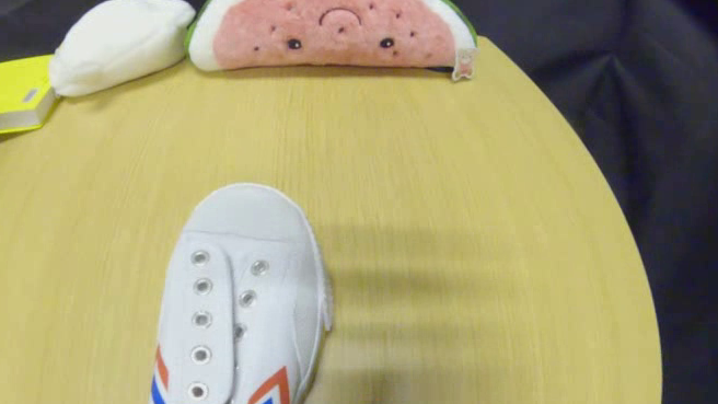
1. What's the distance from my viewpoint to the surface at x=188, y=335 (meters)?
Around 0.127 m.
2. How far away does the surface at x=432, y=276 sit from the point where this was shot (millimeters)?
The surface at x=432, y=276 sits about 220 mm away.
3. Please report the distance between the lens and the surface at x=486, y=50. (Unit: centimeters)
It's roughly 48.0 cm from the lens.
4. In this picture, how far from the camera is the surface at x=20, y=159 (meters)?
About 0.264 m from the camera.
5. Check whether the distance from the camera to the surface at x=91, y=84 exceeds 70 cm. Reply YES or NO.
NO
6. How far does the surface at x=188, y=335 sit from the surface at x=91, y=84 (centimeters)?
35.7 cm
